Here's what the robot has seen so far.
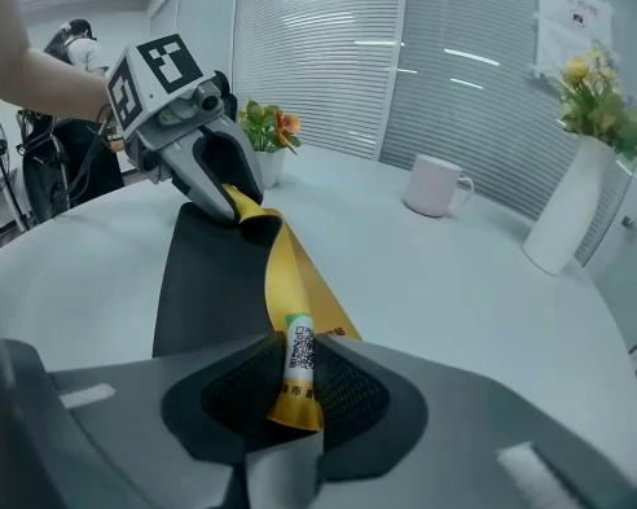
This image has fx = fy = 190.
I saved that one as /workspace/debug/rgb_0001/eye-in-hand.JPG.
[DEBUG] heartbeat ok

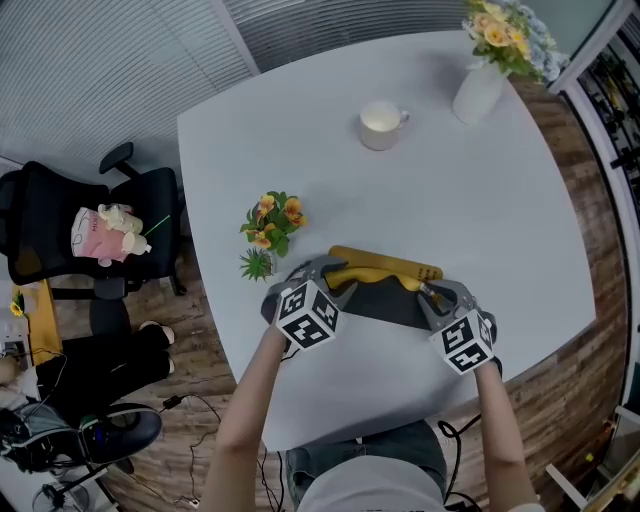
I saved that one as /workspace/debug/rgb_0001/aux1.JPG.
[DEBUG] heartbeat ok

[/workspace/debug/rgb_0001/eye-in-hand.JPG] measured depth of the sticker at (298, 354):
0.105 meters.
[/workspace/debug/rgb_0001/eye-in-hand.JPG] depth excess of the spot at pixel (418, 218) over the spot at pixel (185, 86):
0.198 meters.
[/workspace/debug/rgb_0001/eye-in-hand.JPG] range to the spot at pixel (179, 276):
0.149 meters.
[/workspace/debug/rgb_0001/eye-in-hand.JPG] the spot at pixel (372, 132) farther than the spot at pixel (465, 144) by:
0.173 meters.
